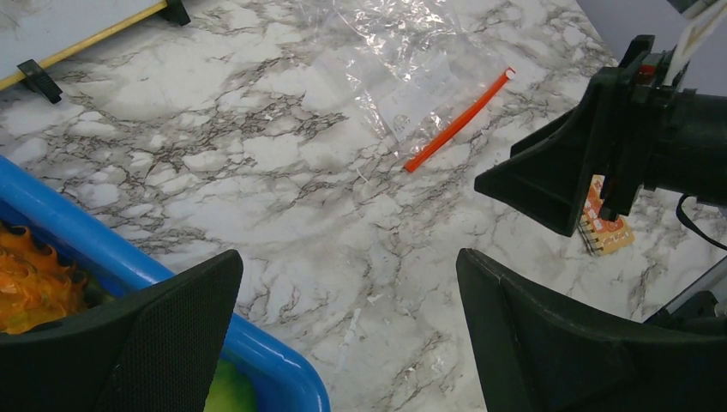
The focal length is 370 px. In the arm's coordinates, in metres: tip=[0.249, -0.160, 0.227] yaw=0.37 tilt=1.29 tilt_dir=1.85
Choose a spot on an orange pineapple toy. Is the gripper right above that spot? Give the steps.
Orange pineapple toy: at (41, 295)
Where the gripper would land: (285, 319)
Offset right in the image ≈ -0.146 m
Offset up in the image ≈ -0.004 m
Image right, in the arm's axes = (cos(yaw), sin(yaw)) = (cos(0.37), sin(0.37)) = (0.932, 0.362)
Image up, in the arm's axes = (-sin(yaw), cos(yaw)) = (-0.362, 0.932)
Move = offset right · image right + offset up · image up = -0.146 · (0.932, 0.362) + (-0.004) · (-0.362, 0.932) = (-0.135, -0.057) m
Goal = tip + move = (0.249, -0.160) + (-0.135, -0.057) = (0.114, -0.217) m
Distance to move = √((-0.135)² + (-0.057)²) = 0.147 m
Lined up (within 0.02 m)? 0.147 ≥ 0.02, so no
